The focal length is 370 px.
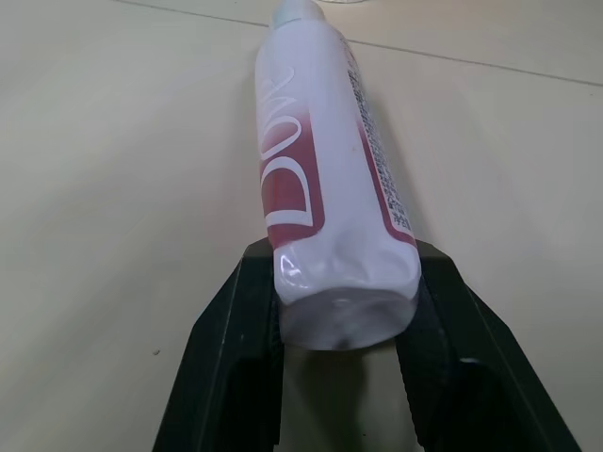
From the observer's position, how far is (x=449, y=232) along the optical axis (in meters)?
0.12

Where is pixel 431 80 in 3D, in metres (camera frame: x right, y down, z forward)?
(0.065, -0.070, 0.179)

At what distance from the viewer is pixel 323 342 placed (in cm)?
7.6

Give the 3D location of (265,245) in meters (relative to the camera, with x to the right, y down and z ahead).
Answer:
(-0.007, 0.004, 0.082)

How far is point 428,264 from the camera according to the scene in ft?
0.24

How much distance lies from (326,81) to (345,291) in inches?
2.62

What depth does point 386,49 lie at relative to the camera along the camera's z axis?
0.20m

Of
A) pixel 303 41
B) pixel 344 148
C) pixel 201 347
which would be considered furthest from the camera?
pixel 303 41

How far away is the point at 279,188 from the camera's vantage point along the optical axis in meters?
0.08

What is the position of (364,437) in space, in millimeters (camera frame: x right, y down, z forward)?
(15, 47, 82)

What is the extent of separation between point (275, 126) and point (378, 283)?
0.05 meters

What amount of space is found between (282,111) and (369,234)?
49mm

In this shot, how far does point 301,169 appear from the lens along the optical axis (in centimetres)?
8.2

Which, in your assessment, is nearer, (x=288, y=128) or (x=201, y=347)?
(x=201, y=347)

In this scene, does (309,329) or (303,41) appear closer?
(309,329)

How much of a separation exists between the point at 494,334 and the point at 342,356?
0.127 feet

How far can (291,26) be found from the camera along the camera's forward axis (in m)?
0.13

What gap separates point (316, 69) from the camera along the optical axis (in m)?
0.11

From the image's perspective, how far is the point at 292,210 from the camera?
0.07 meters

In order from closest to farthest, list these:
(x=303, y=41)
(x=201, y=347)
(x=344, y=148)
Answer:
(x=201, y=347), (x=344, y=148), (x=303, y=41)

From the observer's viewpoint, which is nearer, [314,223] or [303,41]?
[314,223]

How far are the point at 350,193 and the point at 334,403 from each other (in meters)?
0.05

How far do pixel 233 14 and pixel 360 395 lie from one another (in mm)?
237
